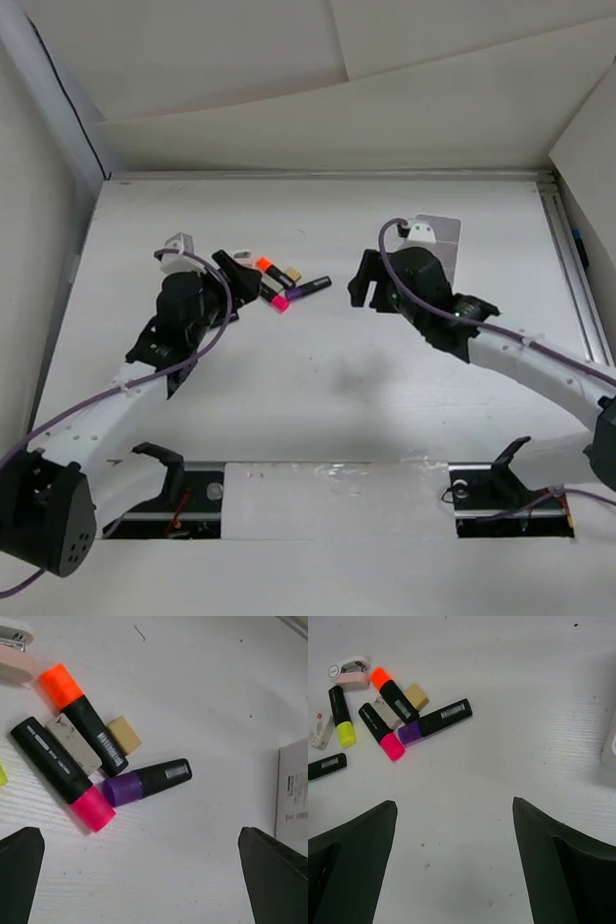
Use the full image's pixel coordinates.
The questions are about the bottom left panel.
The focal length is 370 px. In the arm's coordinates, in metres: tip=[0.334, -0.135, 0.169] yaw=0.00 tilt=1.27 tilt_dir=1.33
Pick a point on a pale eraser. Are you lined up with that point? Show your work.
Pale eraser: pixel (73, 743)
Where the gripper would land, going straight down: (14, 867)
Error right in the picture ≈ 0.034 m
Error up in the picture ≈ 0.103 m
Picture right, in the arm's axes = (cos(yaw), sin(yaw)) = (cos(0.00), sin(0.00)) = (1.000, 0.000)
Picture up, in the arm's axes = (-sin(yaw), cos(yaw)) = (0.000, 1.000)
Move = error right · picture right + error up · picture up = 0.034 · (1.000, 0.000) + 0.103 · (0.000, 1.000) = (0.034, 0.103) m
New position = tip + move = (0.334, -0.135) + (0.034, 0.103) = (0.368, -0.032) m
Length of the move = √(0.034² + 0.103²) = 0.108 m
Lined up (within 0.02 m)? 0.108 ≥ 0.02, so no
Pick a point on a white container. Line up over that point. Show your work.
White container: pixel (305, 794)
Where the gripper would land, going straight down: (14, 867)
Error right in the picture ≈ 0.327 m
Error up in the picture ≈ 0.104 m
Picture right, in the arm's axes = (cos(yaw), sin(yaw)) = (cos(0.00), sin(0.00)) = (1.000, 0.000)
Picture up, in the arm's axes = (-sin(yaw), cos(yaw)) = (0.000, 1.000)
Move = error right · picture right + error up · picture up = 0.327 · (1.000, 0.000) + 0.104 · (0.000, 1.000) = (0.327, 0.104) m
New position = tip + move = (0.334, -0.135) + (0.327, 0.104) = (0.661, -0.031) m
Length of the move = √(0.327² + 0.104²) = 0.343 m
Lined up to begin with (within 0.02 m)? 0.343 ≥ 0.02, so no
